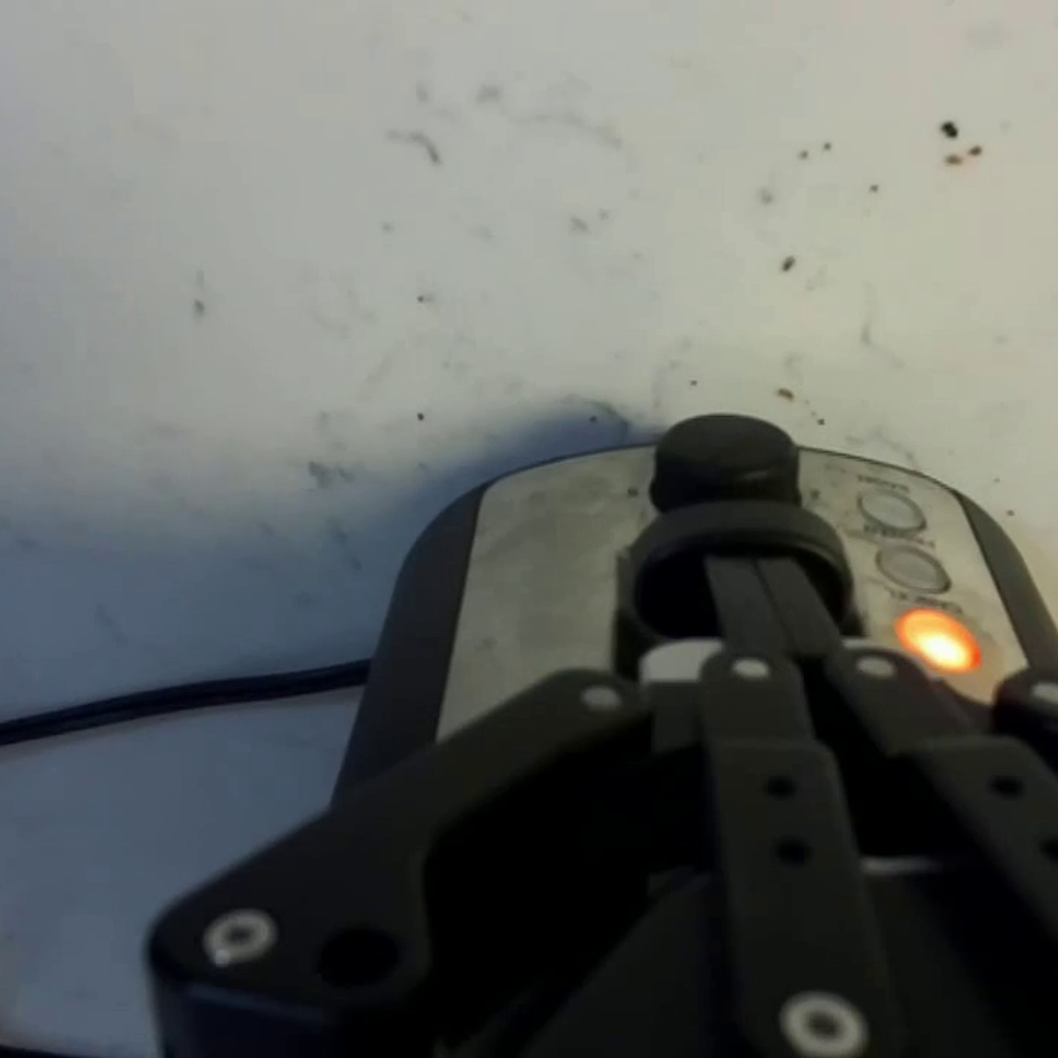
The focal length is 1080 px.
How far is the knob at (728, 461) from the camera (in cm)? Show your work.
True span ≈ 2.7 cm
Edges: (654, 465), (796, 458)
Span in the image = √((796 − 654)² + (465 − 458)²) = 142 px
Depth = focal length × true span / span in the image = 1080 × 2.7 / 142 = 20.5 cm
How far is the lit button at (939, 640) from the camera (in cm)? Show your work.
True span ≈ 1.5 cm
Edges: (903, 614), (976, 667)
Span in the image = √((976 − 903)² + (667 − 614)²) = 90 px
Depth = focal length × true span / span in the image = 1080 × 1.5 / 90 = 18.0 cm
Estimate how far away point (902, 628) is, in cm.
18.7
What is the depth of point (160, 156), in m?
0.231
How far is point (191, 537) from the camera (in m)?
0.279
